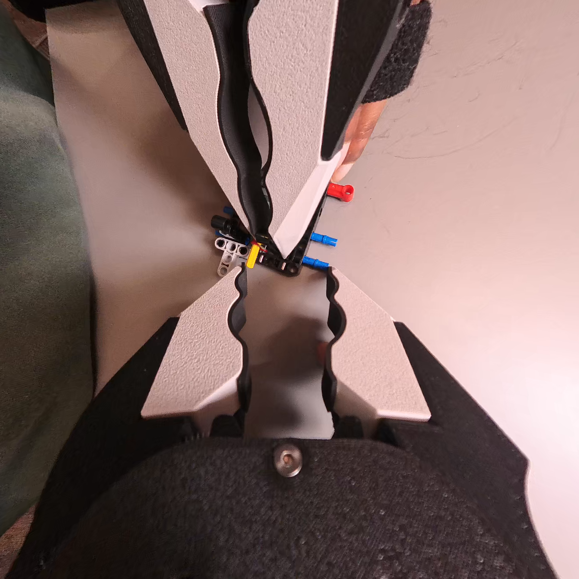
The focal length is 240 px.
From where the picture was taken, the yellow axle near (252, 255) is about 145 millimeters away.
The Euclidean distance from the yellow axle near (252, 255) to pixel (452, 128) measures 149 millimeters.
In this image, the depth of the beige table near (454, 282) is roughly 144 millimeters.
Looking through the camera, the blue pins near (314, 261) is about 153 millimeters away.
